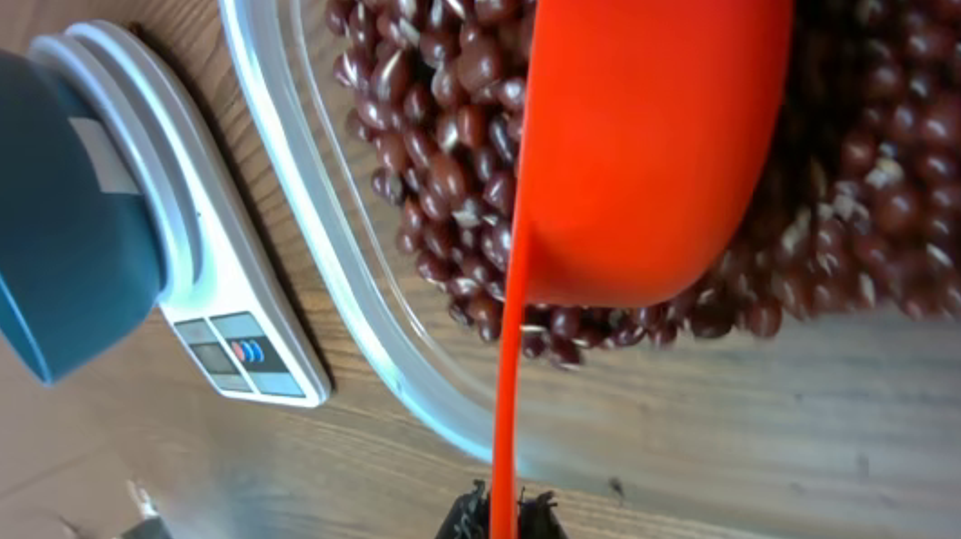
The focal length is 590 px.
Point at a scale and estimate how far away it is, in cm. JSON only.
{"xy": [225, 306], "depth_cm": 31.4}
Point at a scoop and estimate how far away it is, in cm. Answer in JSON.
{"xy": [656, 67], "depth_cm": 8.0}
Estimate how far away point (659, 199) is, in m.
0.09
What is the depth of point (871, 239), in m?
0.09
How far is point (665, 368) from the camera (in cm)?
17.0
